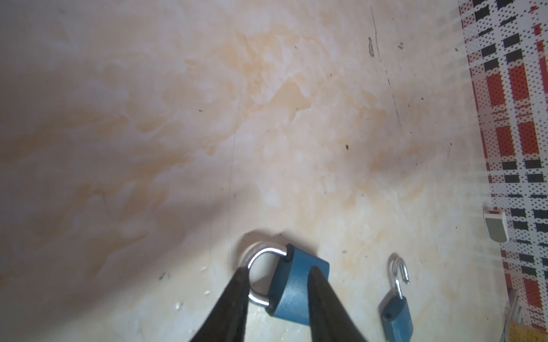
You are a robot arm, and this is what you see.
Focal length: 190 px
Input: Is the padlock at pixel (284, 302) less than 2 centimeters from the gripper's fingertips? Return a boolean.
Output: False
